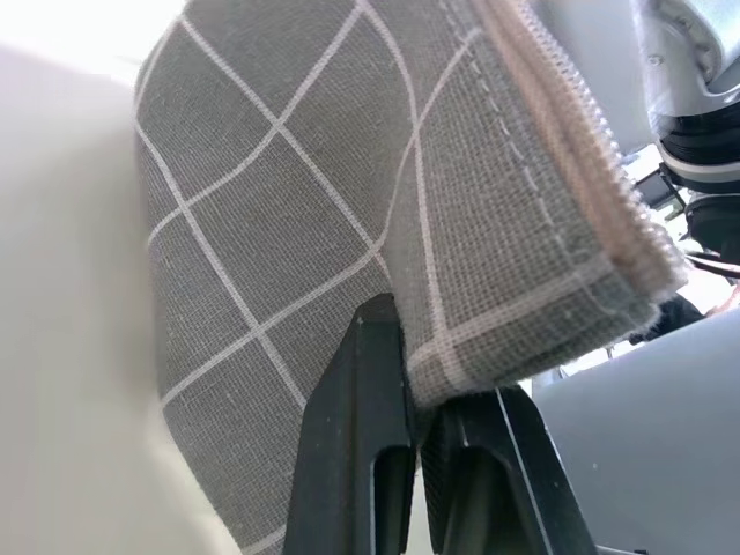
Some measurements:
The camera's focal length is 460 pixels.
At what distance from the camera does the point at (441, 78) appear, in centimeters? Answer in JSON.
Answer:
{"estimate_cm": 7.2}
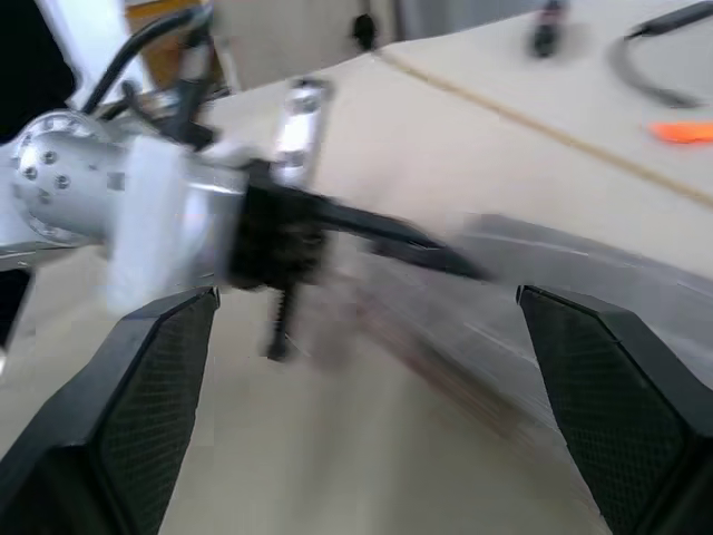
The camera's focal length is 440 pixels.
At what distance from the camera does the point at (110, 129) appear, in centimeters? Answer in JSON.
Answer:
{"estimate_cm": 19.2}
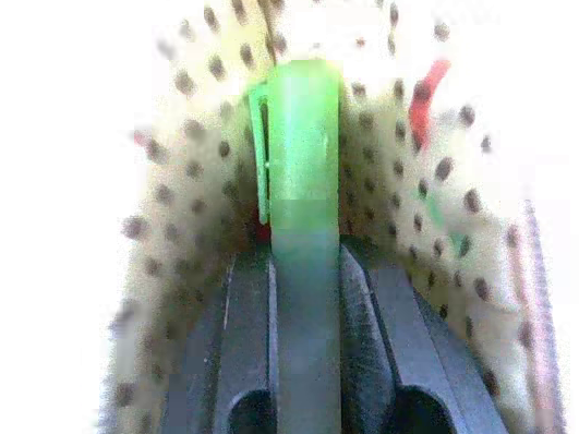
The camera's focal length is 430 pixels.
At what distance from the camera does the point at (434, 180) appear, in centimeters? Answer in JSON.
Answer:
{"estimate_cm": 7.8}
